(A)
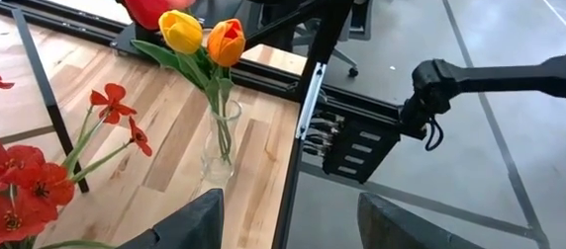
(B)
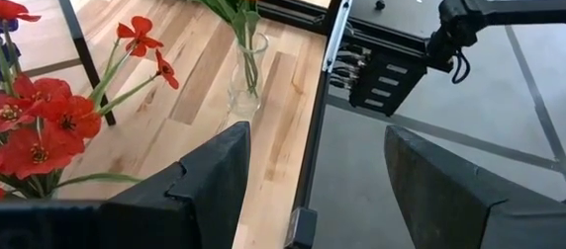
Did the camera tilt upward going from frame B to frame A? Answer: yes
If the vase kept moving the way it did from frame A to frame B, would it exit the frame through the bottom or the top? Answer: the top
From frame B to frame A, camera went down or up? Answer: up
